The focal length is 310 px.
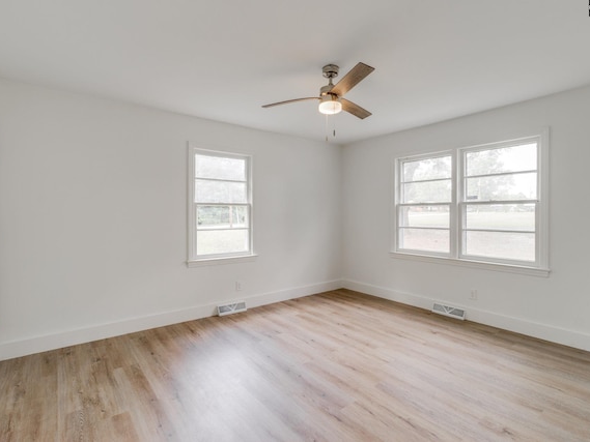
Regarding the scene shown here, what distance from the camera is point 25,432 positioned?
6.34 ft

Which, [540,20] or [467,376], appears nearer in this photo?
[540,20]

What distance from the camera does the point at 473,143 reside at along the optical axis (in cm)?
404

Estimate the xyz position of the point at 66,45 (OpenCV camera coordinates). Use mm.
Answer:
(-1728, -1334, 2326)

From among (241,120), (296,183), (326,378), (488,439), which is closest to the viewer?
(488,439)

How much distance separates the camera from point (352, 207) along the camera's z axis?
222 inches

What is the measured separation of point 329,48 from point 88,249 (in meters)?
3.12

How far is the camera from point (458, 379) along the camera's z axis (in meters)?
2.64

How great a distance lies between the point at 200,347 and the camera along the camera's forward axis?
322 centimetres

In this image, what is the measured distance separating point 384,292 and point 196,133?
12.2 feet

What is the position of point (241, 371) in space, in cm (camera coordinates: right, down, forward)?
(-48, 133, 275)

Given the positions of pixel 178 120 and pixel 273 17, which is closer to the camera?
pixel 273 17

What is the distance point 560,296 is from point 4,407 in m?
5.07

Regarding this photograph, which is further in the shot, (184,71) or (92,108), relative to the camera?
(92,108)

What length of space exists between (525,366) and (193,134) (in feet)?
14.3

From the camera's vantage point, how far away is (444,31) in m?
2.21

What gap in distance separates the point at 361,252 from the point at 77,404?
14.2 feet

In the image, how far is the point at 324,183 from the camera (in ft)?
18.2

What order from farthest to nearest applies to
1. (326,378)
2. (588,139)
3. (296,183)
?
(296,183) → (588,139) → (326,378)

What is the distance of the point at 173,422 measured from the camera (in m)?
2.05

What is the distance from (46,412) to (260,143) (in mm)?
3779

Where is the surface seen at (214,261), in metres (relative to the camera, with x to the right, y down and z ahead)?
(-1.10, 0.55, 4.23)

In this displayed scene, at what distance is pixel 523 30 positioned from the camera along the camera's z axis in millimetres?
2195
